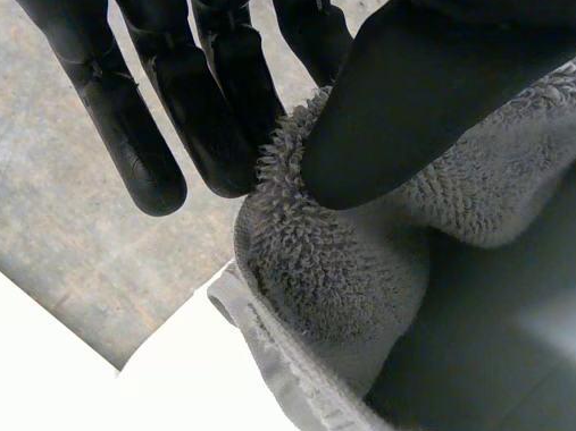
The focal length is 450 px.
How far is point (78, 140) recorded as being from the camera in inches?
24.88

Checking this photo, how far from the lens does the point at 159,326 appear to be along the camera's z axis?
71.1 cm

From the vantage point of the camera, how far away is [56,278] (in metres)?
0.664

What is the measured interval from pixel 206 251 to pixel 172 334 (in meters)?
0.133

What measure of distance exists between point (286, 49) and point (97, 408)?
58.8cm

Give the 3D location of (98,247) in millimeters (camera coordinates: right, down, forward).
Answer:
(-285, 49, 668)

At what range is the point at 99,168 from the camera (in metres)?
0.646

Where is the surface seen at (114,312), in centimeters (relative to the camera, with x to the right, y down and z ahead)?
(-26.9, 15.0, 69.1)

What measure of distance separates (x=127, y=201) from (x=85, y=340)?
0.752 feet

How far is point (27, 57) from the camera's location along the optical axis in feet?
1.954

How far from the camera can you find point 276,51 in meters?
0.663

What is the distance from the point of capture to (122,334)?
2.295 feet

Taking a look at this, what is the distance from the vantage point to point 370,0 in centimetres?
67.5

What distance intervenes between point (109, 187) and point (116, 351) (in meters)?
0.259

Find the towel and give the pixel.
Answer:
(341, 277)
